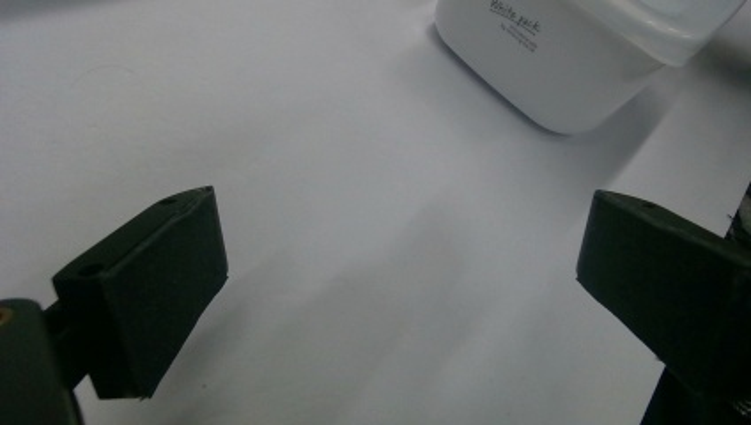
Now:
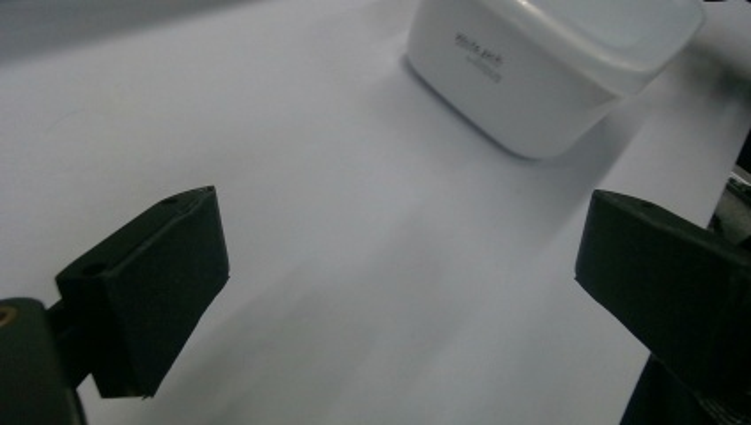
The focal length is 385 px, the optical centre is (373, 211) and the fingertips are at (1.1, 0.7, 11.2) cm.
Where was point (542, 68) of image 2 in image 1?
[583, 35]
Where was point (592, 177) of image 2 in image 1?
[620, 158]
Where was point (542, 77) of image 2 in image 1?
[583, 45]
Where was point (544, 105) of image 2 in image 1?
[582, 76]
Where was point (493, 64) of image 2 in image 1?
[529, 32]
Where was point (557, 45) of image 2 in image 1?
[603, 8]
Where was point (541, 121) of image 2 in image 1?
[576, 93]
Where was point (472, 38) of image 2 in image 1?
[508, 4]
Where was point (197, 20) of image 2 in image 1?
out of view
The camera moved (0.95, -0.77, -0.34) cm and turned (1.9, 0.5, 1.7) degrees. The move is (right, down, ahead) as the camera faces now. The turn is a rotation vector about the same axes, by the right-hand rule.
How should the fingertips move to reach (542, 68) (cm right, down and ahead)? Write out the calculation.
In image 1: (583, 35)
Lens distortion: small
Without the rotation = (583, 35) rotated by (-1.9, -0.5, -1.7) degrees = (571, 45)
Parallax in x = 571 - 542 = 29 px
Pixels from centre = 571 - 373 = 198 px
Depth = (focal length * move right - pixels from centre * move ahead) / parallax = (385 * 0.95 - 198 * (-0.34)) / 29 = (365.75 - (-67.32)) / 29 = 433.07 / 29 = 14.9 cm
Right of the camera = (x - centre x) * depth / focal length = (542 - 373) * 14.9 / 385 = 6.5 cm
Down from the camera = (y - centre y) * depth / focal length = (68 - 211) * 14.9 / 385 = -5.5 cm
Offset = (right, down, depth) - fingertips = (6.5, -5.5, 14.9) - (1.1, 0.7, 11.2) = (5.4, -6.2, 3.7) cm
Is that point where the fingertips would close? no
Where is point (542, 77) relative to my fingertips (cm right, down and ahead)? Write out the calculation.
In image 1: (583, 45)
Lens distortion: small
Without the rotation = (583, 45) rotated by (-1.9, -0.5, -1.7) degrees = (571, 55)
Parallax in x = 571 - 542 = 29 px
Pixels from centre = 571 - 373 = 198 px
Depth = (focal length * move right - pixels from centre * move ahead) / parallax = (385 * 0.95 - 198 * (-0.34)) / 29 = (365.75 - (-67.32)) / 29 = 433.07 / 29 = 14.9 cm
Right of the camera = (x - centre x) * depth / focal length = (542 - 373) * 14.9 / 385 = 6.5 cm
Down from the camera = (y - centre y) * depth / focal length = (77 - 211) * 14.9 / 385 = -5.2 cm
Offset = (right, down, depth) - fingertips = (6.5, -5.2, 14.9) - (1.1, 0.7, 11.2) = (5.4, -5.9, 3.7) cm
Is that point where the fingertips would close? no
